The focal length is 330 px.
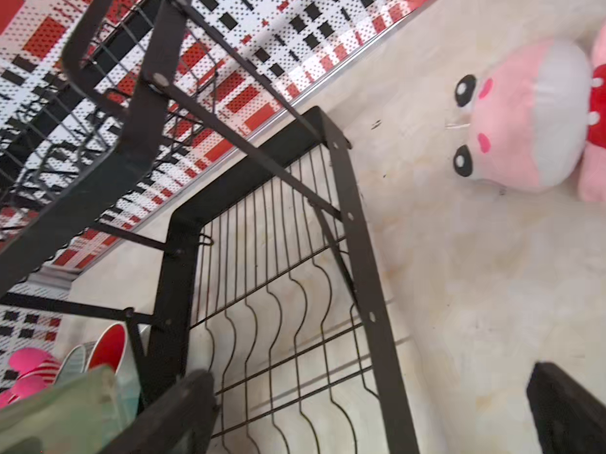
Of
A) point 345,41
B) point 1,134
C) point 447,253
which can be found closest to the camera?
point 447,253

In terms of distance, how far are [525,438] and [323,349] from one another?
18.1 cm

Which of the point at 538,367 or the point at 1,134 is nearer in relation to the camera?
the point at 538,367

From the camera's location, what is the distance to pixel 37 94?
1.942ft

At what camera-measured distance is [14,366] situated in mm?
665

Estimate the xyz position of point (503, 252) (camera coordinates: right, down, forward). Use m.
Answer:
(0.176, 0.021, 0.259)

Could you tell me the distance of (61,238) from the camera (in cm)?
22.2

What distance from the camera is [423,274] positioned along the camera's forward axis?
30.4cm

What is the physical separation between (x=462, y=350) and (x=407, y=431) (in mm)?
74

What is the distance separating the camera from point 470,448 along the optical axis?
0.231 meters

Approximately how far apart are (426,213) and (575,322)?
0.513 feet

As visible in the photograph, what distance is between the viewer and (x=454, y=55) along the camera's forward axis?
375mm

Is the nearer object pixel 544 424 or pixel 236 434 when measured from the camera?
pixel 544 424

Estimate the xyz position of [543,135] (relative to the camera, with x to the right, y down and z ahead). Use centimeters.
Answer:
(17.6, -6.3, 20.7)

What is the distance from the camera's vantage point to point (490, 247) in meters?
0.268

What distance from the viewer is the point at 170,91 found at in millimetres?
199

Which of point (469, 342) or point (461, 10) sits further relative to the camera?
point (461, 10)

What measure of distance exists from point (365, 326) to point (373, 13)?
0.476 m

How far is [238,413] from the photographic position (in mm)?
375

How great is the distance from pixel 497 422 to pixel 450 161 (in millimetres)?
226

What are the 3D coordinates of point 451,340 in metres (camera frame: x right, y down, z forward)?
(0.128, 0.091, 0.266)

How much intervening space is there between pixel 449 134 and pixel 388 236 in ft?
0.422

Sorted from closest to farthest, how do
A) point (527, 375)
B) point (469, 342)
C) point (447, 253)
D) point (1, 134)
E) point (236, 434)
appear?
point (527, 375)
point (469, 342)
point (447, 253)
point (236, 434)
point (1, 134)
